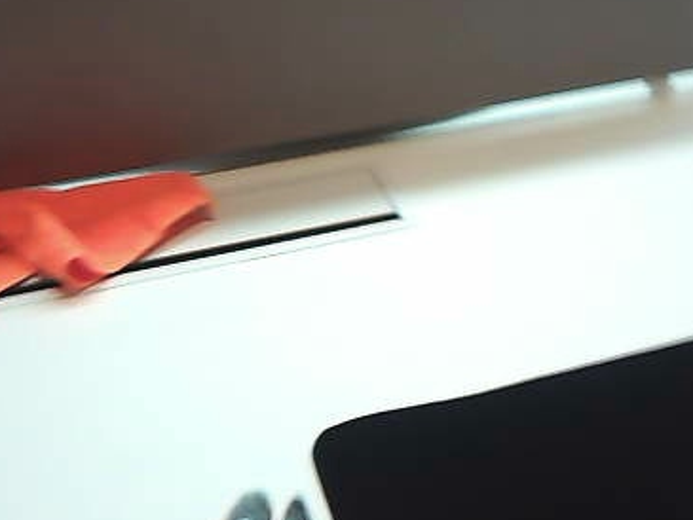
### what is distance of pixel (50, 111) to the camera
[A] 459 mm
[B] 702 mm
[B] 702 mm

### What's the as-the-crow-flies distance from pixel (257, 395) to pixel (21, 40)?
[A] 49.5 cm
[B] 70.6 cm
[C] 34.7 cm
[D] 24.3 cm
[C] 34.7 cm

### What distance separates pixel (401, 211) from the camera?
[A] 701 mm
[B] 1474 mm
[A] 701 mm

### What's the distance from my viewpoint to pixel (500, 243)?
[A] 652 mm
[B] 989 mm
[A] 652 mm

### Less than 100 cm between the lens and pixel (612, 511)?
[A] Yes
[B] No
[A] Yes

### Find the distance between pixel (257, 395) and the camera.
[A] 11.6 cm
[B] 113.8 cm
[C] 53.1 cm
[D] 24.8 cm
[C] 53.1 cm

